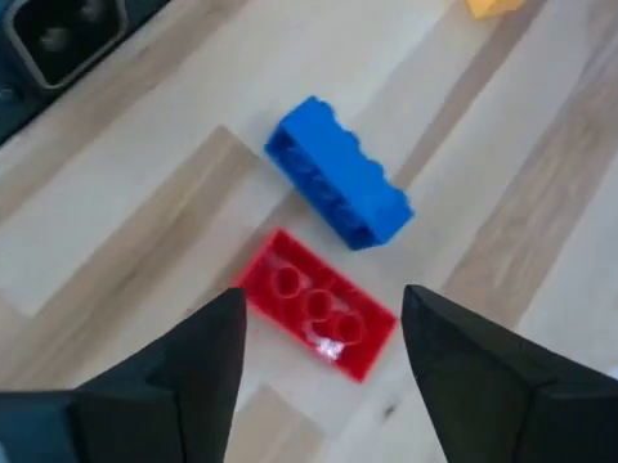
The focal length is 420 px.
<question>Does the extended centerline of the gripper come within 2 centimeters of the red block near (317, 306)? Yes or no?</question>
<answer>No.</answer>
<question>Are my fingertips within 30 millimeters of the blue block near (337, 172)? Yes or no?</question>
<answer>No.</answer>
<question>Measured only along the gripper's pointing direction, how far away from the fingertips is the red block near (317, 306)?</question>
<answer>Approximately 4.9 centimeters.</answer>
